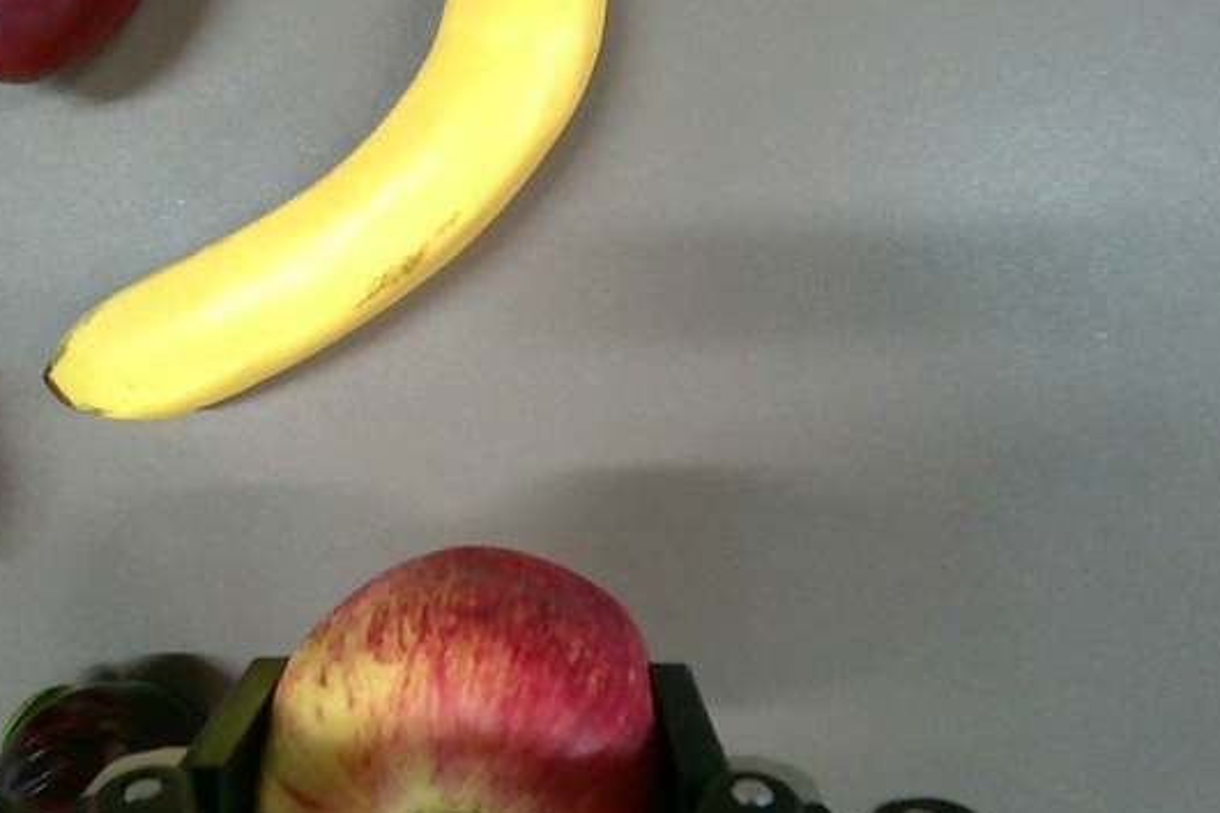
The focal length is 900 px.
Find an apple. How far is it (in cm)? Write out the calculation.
Position in the image: (459, 788)
Opposite edges: (270, 741), (657, 741)
Size in pixels = 657 − 270 = 387 px
Physical size ≈ 5.7 cm
Depth = focal length × physical size / size in pixels = 900 × 5.7 / 387 = 13.3 cm
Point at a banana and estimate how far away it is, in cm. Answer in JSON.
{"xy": [233, 314], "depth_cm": 21.2}
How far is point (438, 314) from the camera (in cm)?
24.7
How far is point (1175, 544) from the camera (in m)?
0.247
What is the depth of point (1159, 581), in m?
0.249
